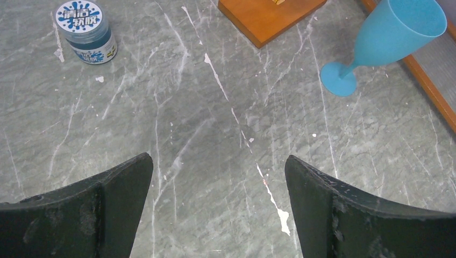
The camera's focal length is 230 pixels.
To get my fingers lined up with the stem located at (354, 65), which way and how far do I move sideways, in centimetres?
right 21.9
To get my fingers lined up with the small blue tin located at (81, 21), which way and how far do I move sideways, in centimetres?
left 19.7
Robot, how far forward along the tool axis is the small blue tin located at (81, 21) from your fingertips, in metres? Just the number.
0.233
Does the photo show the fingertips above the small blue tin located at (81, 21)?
no
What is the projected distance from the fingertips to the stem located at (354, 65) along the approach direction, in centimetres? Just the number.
25.4
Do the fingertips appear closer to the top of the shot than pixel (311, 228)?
yes
